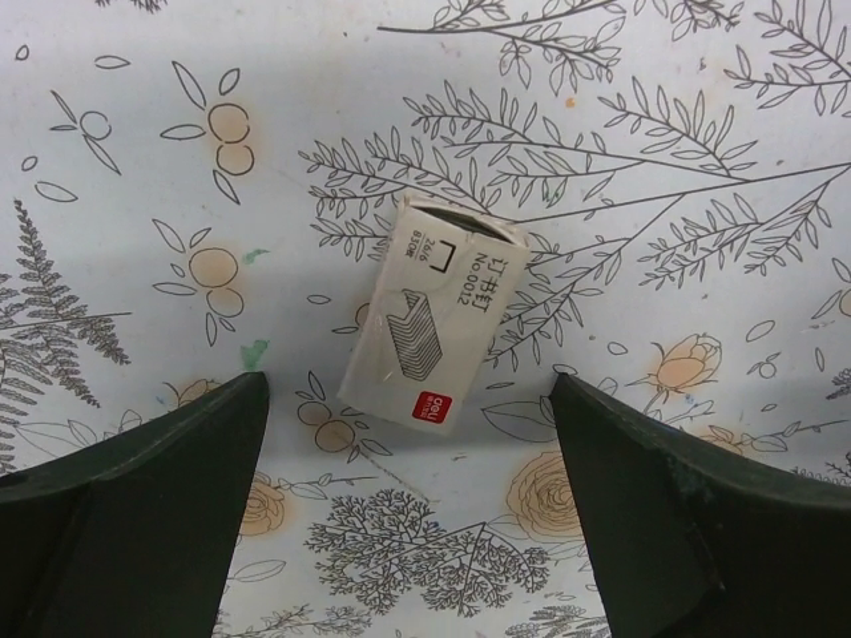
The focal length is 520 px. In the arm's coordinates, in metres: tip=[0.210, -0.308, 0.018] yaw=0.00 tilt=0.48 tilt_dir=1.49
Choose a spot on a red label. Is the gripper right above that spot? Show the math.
Red label: at (432, 406)
Going straight down, the gripper lands at: (410, 386)
Error right in the image: about 0.005 m
Error up in the image: about 0.003 m
Image right, in the arm's axes = (cos(yaw), sin(yaw)) = (cos(0.00), sin(0.00)) = (1.000, 0.000)
Image up, in the arm's axes = (-sin(yaw), cos(yaw)) = (0.000, 1.000)
Move = error right * image right + error up * image up = 0.005 * (1.000, 0.000) + 0.003 * (0.000, 1.000) = (0.005, 0.003) m
New position = tip + move = (0.210, -0.308) + (0.005, 0.003) = (0.215, -0.305) m
Distance to move = sqrt(0.005^2 + 0.003^2) = 0.006 m
Lined up (within 0.02 m)? 0.006 < 0.02, so yes
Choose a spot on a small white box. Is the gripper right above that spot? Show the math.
Small white box: at (454, 265)
Going straight down, the gripper lands at: (410, 386)
Error right in the image: about 0.009 m
Error up in the image: about 0.041 m
Image right, in the arm's axes = (cos(yaw), sin(yaw)) = (cos(0.00), sin(0.00)) = (1.000, 0.000)
Image up, in the arm's axes = (-sin(yaw), cos(yaw)) = (0.000, 1.000)
Move = error right * image right + error up * image up = 0.009 * (1.000, 0.000) + 0.041 * (0.000, 1.000) = (0.009, 0.041) m
New position = tip + move = (0.210, -0.308) + (0.009, 0.041) = (0.219, -0.267) m
Distance to move = sqrt(0.009^2 + 0.041^2) = 0.042 m
Lined up (within 0.02 m)? 0.042 >= 0.02, so no
